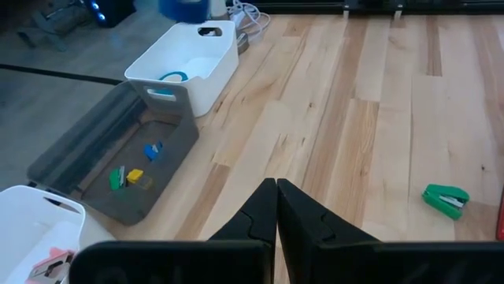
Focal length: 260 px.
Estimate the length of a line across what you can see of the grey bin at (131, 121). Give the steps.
Real size ≈ 16.2 cm
Opposite edges: (83, 117), (172, 177)
Size in pixels = √((172 - 83)² + (177 - 117)²) = 107 px
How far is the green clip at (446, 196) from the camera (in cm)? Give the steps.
Real size ≈ 3.1 cm
Opposite edges: (438, 210), (453, 186)
Size in pixels = √((453 - 438)² + (210 - 186)²) = 28 px
Distance = focal length · real size / size in pixels = 260 · 3.1 / 28 = 28.8 cm
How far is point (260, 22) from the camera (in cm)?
62.9
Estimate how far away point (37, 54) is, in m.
2.91
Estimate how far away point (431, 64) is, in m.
0.43
